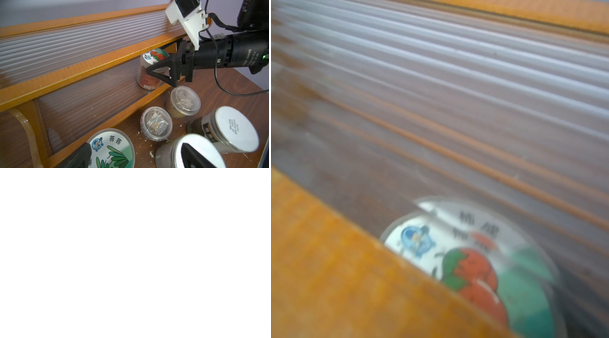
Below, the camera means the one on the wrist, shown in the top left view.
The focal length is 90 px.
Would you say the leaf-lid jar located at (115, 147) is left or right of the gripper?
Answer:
left
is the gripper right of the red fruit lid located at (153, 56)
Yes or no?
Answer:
no
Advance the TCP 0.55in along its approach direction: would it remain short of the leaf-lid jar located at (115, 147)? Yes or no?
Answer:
yes
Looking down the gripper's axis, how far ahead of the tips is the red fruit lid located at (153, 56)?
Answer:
190mm
